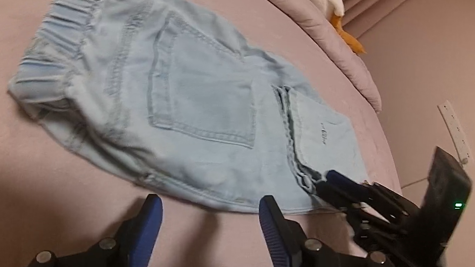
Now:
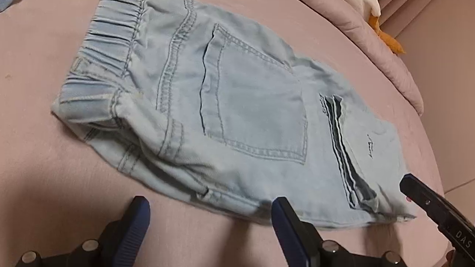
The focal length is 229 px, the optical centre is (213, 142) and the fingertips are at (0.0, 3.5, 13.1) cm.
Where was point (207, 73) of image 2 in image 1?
[159, 59]
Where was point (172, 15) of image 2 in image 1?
[127, 2]
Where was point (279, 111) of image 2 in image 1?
[228, 97]
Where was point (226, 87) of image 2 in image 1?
[176, 72]
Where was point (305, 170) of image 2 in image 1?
[251, 154]
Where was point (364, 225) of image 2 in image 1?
[312, 213]
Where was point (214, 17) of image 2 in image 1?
[169, 5]
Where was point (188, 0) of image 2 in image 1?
out of view
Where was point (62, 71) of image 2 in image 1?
[20, 51]
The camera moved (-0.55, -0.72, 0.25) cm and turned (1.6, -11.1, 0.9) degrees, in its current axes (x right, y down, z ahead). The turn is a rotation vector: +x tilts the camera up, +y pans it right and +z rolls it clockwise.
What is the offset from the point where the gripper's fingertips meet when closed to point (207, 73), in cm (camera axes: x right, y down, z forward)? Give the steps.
In image 1: (159, 59)
Lens distortion: small
With the camera's turn undone = (159, 59) rotated by (-1.6, 11.1, -0.9) degrees = (203, 69)
Disparity in x = 203 - 207 = -4 px, too small to triangulate
Estimated depth ~ 15.9 cm
Right of the camera ~ -0.4 cm
Down from the camera ~ -5.0 cm
From the fingertips = (right, down, depth) - fingertips = (-0.4, -5.0, 15.9) - (0.0, 3.5, 13.1) = (-0.4, -8.5, 2.8) cm
Between the fingers? no
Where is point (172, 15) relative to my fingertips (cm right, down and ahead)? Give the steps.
In image 1: (127, 2)
Lens distortion: too large to triangulate
Estimated depth ~ 14.3 cm
Right of the camera ~ -2.9 cm
Down from the camera ~ -9.1 cm
From the fingertips = (right, down, depth) - fingertips = (-2.9, -9.1, 14.3) - (0.0, 3.5, 13.1) = (-2.9, -12.6, 1.2) cm
Between the fingers? no
